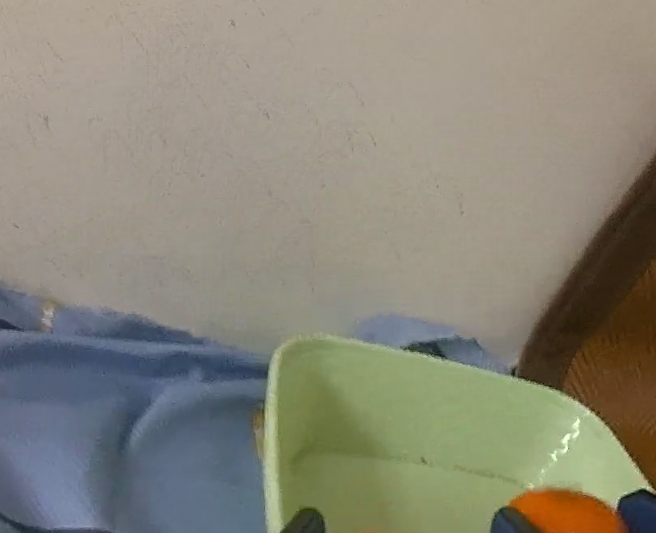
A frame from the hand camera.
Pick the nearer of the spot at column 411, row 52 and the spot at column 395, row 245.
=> the spot at column 411, row 52
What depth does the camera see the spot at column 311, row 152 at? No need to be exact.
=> 26 cm
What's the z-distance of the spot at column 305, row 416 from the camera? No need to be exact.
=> 25 cm
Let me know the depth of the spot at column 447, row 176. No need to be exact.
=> 28 cm
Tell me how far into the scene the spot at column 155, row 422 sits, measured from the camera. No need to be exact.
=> 24 cm
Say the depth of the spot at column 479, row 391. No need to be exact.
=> 27 cm
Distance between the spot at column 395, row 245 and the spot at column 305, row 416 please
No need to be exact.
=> 10 cm
